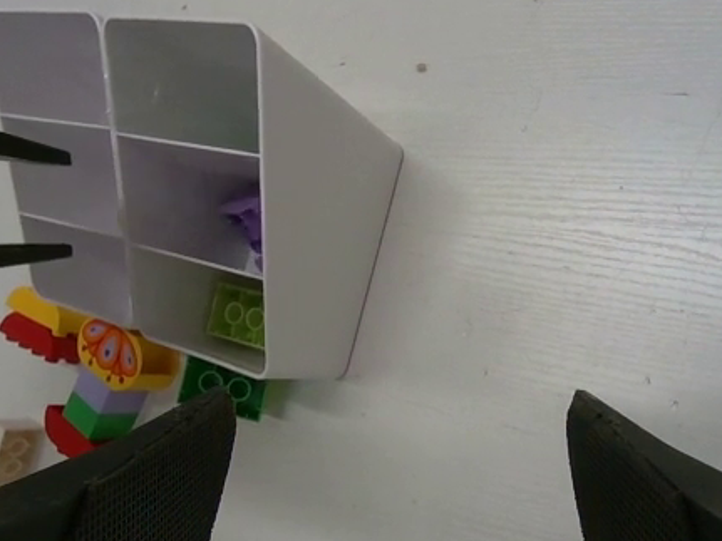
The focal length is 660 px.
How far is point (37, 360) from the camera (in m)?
0.498
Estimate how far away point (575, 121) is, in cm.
33.8
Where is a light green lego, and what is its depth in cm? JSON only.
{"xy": [237, 315], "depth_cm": 39.2}
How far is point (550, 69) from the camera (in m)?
0.346
